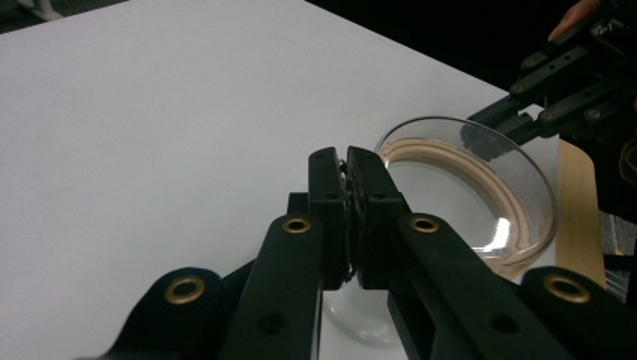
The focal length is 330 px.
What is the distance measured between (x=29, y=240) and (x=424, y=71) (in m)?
0.420

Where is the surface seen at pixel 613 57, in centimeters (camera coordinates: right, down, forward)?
(17.8, -7.4, 19.6)

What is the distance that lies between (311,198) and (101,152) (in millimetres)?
212

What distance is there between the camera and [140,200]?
214 millimetres

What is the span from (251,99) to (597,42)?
0.260m

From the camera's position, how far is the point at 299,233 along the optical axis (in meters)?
0.075

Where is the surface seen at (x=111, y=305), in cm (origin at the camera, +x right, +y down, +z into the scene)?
(-10.9, 6.6, 17.0)

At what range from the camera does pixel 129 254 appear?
0.621ft

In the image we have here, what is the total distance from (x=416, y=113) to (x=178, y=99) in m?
0.240

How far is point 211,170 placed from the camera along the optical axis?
0.243m

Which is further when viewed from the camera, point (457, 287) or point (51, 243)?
point (51, 243)

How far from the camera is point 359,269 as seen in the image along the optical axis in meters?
0.088

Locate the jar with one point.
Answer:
[481,195]

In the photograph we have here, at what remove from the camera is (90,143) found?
0.767ft

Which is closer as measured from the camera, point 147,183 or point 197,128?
point 147,183

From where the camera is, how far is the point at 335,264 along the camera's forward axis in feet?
0.277

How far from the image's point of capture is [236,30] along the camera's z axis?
38.7 centimetres

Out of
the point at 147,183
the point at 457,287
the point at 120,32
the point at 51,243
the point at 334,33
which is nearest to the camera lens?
the point at 457,287
